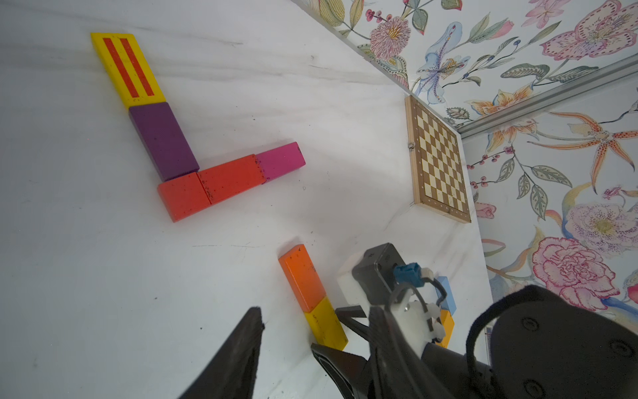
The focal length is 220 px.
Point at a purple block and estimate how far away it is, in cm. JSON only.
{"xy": [154, 119], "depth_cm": 18.3}
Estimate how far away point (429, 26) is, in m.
0.452
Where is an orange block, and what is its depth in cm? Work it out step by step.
Location: (295, 262)
Opposite edges: (290, 250), (316, 305)
Size in pixels = √((316 - 290)² + (305 - 250)²) = 61 px
True size ≈ 6.3 cm
Distance = focal length × true size / size in pixels = 220 × 6.3 / 61 = 22.7 cm
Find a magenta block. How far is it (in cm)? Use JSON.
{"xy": [282, 160], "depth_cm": 25.1}
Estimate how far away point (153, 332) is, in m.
0.166
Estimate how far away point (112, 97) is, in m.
0.180
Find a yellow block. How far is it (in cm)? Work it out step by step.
Location: (118, 50)
Opposite edges: (110, 76), (144, 58)
Size in pixels = √((144 - 110)² + (76 - 58)²) = 38 px
True size ≈ 2.9 cm
Distance = focal length × true size / size in pixels = 220 × 2.9 / 38 = 16.8 cm
